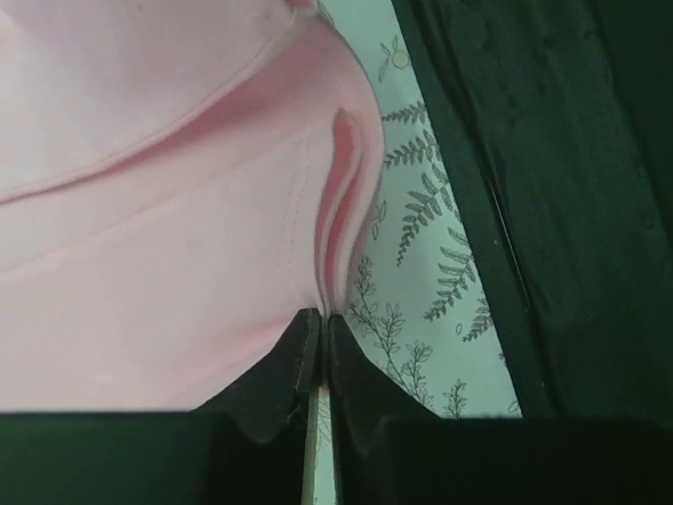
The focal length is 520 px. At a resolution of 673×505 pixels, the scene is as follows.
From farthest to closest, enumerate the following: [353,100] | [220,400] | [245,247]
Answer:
[245,247] > [353,100] > [220,400]

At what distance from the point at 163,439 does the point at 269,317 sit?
0.706 feet

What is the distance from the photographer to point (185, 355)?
0.255 metres

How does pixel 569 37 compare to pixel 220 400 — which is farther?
pixel 569 37

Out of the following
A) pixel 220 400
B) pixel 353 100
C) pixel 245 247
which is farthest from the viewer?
pixel 245 247

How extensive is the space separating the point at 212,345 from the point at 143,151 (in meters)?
0.101

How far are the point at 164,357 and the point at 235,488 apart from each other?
23.4 centimetres

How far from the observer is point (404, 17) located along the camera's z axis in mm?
249

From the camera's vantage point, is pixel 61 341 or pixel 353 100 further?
pixel 61 341

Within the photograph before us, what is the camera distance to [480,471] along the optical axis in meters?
0.032

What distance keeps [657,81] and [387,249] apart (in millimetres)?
140

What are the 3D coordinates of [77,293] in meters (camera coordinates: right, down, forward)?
(-0.132, 0.021, 0.262)

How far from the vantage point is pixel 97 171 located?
259 millimetres

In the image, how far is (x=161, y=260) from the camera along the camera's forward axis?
0.837 feet

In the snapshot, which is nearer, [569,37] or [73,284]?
[569,37]

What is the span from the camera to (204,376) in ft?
0.835

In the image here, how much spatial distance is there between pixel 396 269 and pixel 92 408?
170 mm

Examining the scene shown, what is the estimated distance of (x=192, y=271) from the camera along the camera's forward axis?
0.828 ft

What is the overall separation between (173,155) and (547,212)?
0.582 ft

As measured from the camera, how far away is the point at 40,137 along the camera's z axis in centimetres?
26.5

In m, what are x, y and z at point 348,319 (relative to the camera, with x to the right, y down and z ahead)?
(0.006, 0.032, 0.249)

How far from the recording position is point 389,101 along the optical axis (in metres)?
0.249

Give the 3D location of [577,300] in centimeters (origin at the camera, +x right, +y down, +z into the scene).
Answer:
(10.8, 2.2, 23.5)
